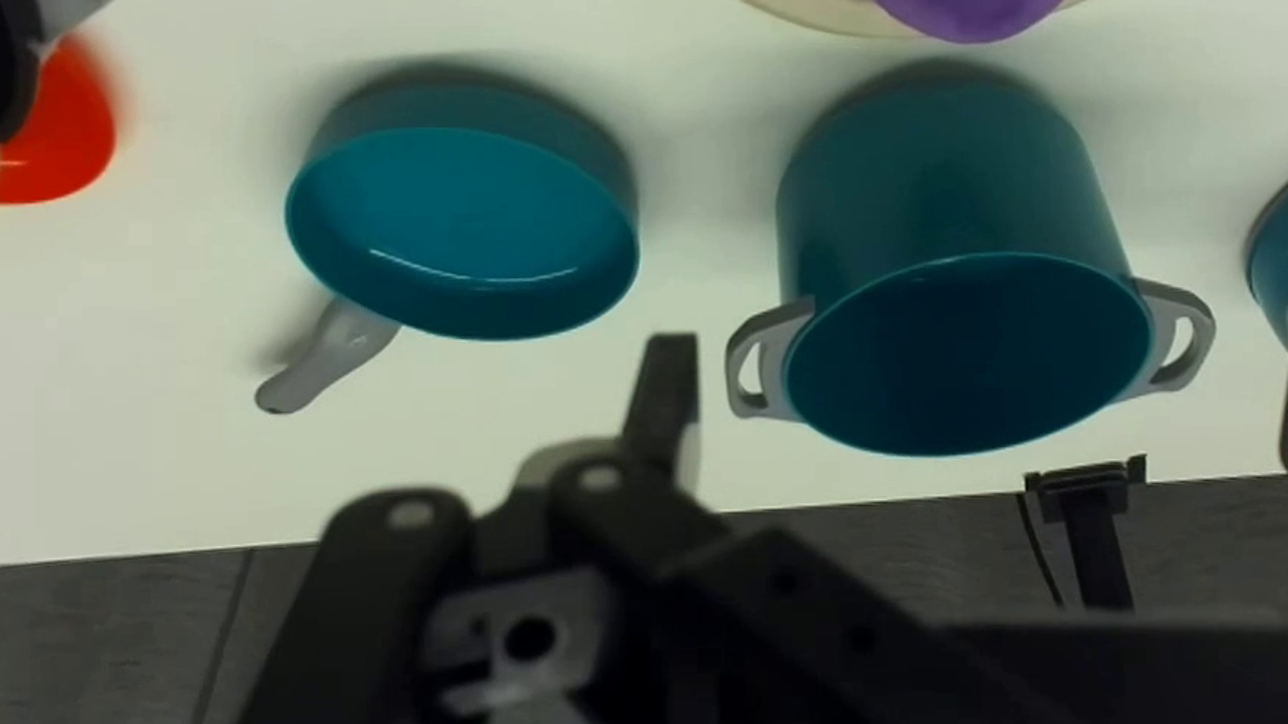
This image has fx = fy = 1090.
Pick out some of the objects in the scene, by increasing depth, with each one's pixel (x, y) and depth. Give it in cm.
- teal saucepan: [480, 212], 39.3 cm
- teal saucepan: [955, 271], 40.9 cm

